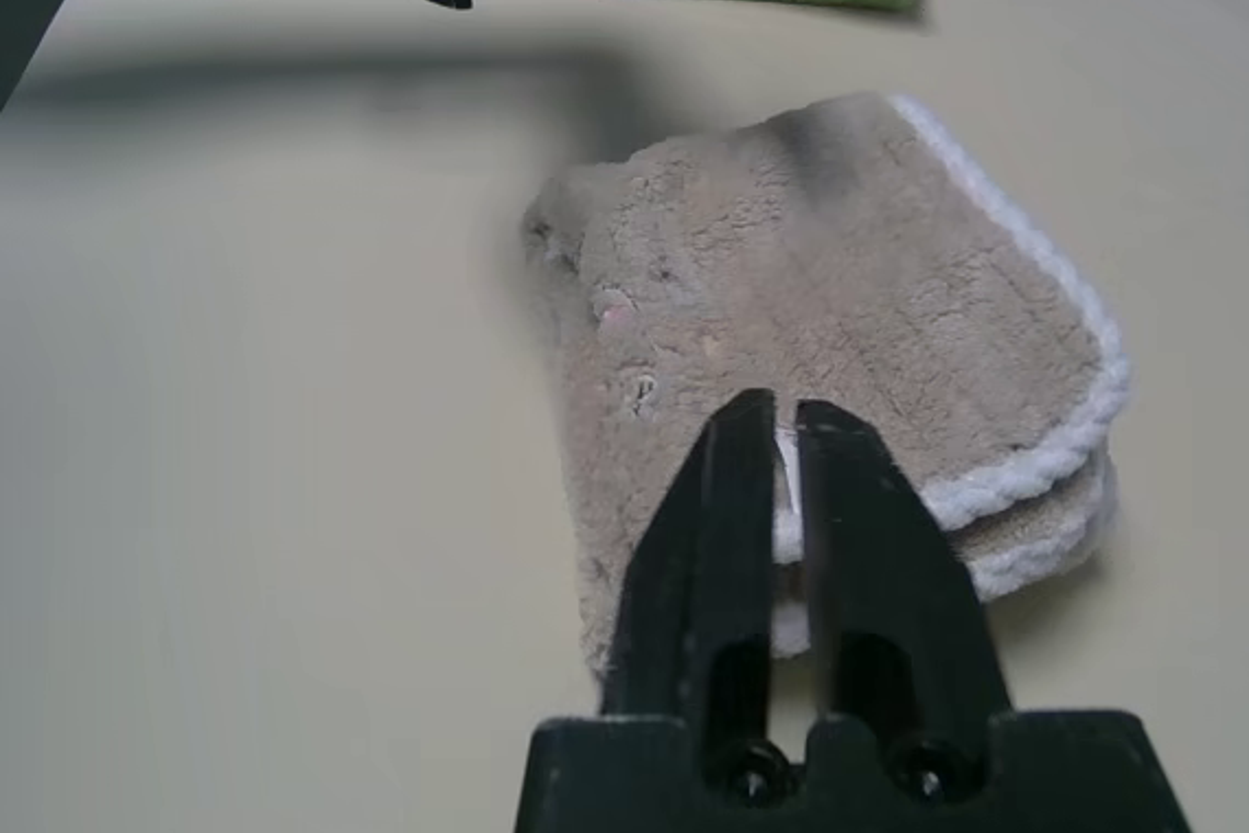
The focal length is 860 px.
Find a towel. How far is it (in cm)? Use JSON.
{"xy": [824, 253], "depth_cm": 23.2}
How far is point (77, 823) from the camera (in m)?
0.157
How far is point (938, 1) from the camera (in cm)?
45.0
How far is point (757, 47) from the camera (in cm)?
38.7
